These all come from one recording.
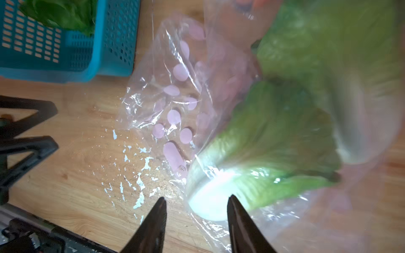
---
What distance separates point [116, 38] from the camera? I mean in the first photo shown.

Approx. 22.9 centimeters

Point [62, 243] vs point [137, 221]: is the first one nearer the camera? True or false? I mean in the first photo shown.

False

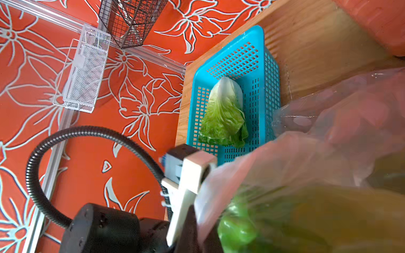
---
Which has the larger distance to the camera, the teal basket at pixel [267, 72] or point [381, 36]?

The teal basket at pixel [267, 72]

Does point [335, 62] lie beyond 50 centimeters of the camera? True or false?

False

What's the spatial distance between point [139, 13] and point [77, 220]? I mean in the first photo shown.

Approx. 45.1 centimeters

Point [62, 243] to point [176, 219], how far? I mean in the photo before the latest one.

Approx. 30.3 centimeters

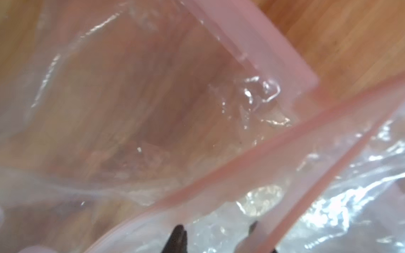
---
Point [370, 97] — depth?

Approx. 10.9 centimeters

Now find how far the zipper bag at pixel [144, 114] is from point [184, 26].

Approx. 5.0 centimeters

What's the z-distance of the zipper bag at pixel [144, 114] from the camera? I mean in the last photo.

Approx. 13.7 centimeters

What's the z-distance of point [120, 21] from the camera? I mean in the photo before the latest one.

Approx. 60.9 centimeters

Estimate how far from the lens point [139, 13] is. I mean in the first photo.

Approx. 28.8 centimeters

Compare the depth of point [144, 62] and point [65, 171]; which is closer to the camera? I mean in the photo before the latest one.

Point [65, 171]

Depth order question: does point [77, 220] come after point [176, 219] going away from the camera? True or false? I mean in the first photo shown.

True

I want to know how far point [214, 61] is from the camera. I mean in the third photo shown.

Approx. 12.1 centimeters

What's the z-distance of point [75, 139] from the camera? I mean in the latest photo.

Approx. 14.8 centimeters

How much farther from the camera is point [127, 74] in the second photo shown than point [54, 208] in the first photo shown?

43.6 centimeters

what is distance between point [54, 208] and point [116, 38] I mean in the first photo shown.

Approx. 40.7 centimeters

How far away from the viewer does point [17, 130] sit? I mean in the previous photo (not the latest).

Approx. 57.8 centimeters

